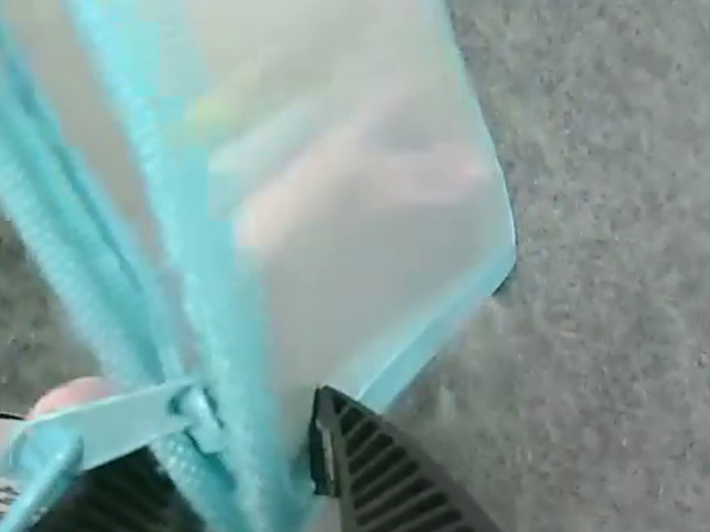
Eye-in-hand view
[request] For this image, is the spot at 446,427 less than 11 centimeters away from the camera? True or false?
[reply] False
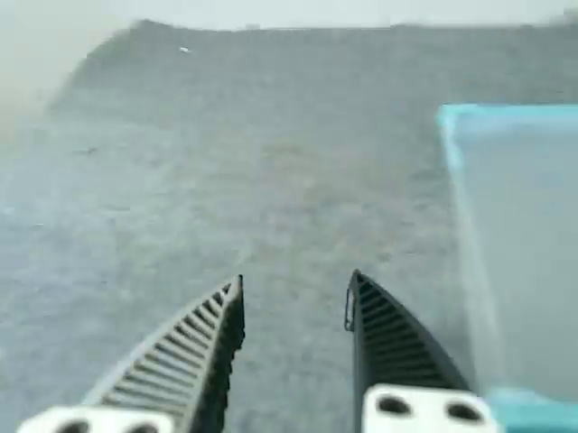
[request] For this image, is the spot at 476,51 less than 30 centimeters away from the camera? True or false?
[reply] False
